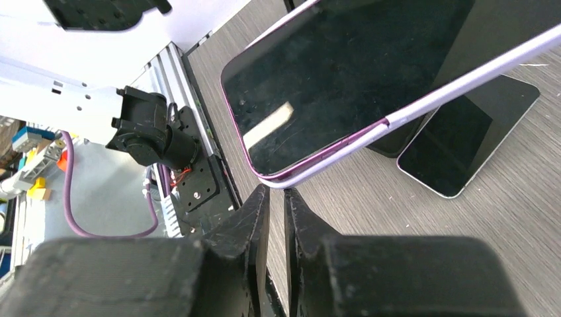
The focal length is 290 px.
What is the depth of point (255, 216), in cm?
9.9
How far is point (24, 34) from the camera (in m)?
0.517
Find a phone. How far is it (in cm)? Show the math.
Position in the image: (450, 148)
Endpoints: (422, 184), (509, 77)
Span in the image = sqrt((509 - 422)**2 + (184 - 77)**2) = 138 px
Actual span ~ 14.6 cm
Distance from the camera = focal length * actual span / span in the image = 290 * 14.6 / 138 = 30.7 cm
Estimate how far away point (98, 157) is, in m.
0.632
